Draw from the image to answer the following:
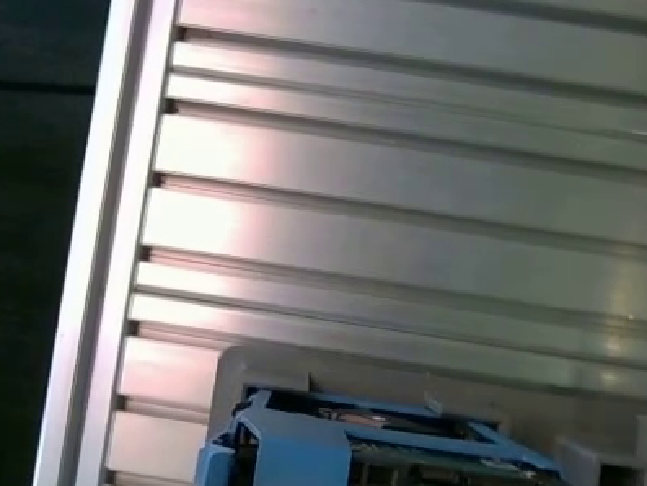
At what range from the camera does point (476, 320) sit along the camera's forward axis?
33.9 cm

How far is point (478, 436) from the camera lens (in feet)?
0.901

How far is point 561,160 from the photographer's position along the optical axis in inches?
13.71

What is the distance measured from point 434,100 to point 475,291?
10.3cm

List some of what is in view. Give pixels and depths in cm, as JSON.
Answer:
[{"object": "disk", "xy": [426, 478], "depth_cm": 18.1}]

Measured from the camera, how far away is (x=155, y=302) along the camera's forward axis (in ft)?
1.103

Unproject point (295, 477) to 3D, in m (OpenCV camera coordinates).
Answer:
(-0.008, 0.065, 0.175)

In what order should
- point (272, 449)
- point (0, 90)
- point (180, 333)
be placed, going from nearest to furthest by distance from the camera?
point (272, 449), point (180, 333), point (0, 90)

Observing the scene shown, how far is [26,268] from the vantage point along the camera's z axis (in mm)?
1141

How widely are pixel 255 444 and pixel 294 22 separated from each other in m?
0.244

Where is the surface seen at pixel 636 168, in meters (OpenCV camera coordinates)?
(0.164, -0.039, 0.349)

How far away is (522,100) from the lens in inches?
13.80

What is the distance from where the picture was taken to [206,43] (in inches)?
13.83

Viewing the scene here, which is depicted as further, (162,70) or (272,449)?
(162,70)

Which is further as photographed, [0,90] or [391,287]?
[0,90]

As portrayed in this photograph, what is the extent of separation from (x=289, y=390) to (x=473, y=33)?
8.32 inches

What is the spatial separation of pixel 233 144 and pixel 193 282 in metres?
0.077

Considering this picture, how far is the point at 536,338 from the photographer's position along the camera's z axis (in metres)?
0.339
